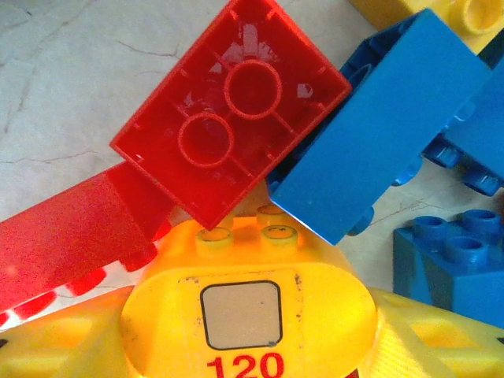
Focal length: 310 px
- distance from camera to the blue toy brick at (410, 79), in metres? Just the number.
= 0.062
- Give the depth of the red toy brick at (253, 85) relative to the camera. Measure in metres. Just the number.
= 0.071
